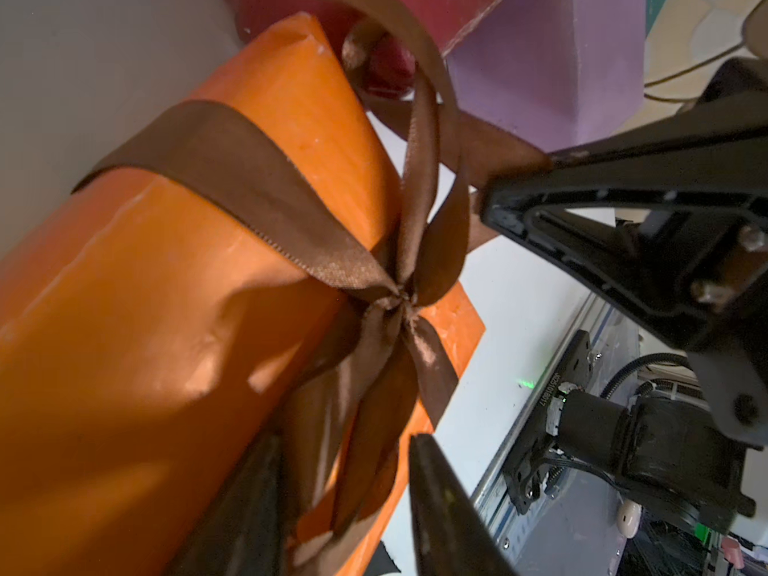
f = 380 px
remaining stroke from fingertips to the brown ribbon (centimetres)	3
wrist-cam gripper alignment to the brown ribbon (centimetres; positive means right and down)	(1, -3)
